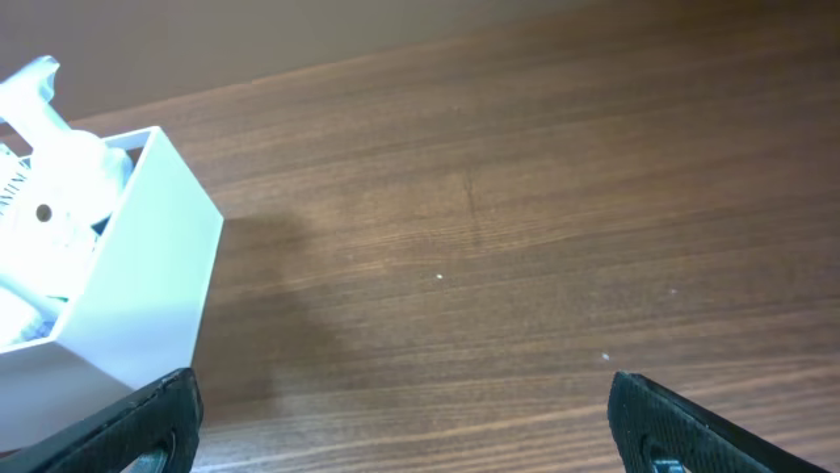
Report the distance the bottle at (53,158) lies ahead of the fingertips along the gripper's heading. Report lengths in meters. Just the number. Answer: 0.182
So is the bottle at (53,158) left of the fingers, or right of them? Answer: left
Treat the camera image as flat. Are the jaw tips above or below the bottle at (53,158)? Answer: below
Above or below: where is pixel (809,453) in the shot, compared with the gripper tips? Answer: below
